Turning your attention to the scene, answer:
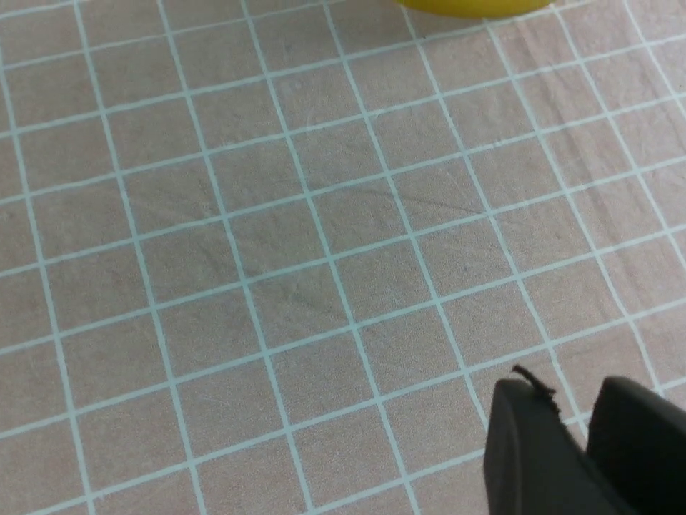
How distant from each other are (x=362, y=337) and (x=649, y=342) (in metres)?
0.16

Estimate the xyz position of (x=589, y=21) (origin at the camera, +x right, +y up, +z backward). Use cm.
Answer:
(16.1, 15.5, -43.4)

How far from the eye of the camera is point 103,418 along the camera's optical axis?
30.7cm

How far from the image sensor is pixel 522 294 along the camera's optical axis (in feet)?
1.18

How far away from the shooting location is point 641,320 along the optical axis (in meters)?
0.36

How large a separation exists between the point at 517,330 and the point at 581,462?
0.27m

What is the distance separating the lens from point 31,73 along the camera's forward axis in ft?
1.20

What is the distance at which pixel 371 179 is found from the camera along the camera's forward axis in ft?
1.22

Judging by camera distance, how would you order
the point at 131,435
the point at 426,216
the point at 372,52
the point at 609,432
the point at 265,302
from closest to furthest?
the point at 609,432
the point at 131,435
the point at 265,302
the point at 426,216
the point at 372,52

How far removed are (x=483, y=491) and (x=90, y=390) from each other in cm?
19.9

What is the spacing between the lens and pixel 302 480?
0.31 metres

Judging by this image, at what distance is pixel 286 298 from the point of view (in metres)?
0.34

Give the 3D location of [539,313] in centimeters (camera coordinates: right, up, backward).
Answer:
(10.7, -3.1, -35.8)

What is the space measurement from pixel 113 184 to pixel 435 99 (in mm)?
196

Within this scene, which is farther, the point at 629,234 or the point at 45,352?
the point at 629,234

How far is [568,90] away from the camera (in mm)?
413

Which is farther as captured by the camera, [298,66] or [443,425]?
[298,66]

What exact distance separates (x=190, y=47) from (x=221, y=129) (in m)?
0.06

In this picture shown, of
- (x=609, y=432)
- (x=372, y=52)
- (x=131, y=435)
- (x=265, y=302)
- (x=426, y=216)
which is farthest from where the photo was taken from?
(x=372, y=52)

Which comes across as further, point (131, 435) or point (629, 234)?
point (629, 234)

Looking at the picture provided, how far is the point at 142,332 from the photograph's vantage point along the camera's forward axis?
1.061 ft

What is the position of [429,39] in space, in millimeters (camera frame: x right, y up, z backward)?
(54, 137, -411)

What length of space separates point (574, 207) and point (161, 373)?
25.0cm
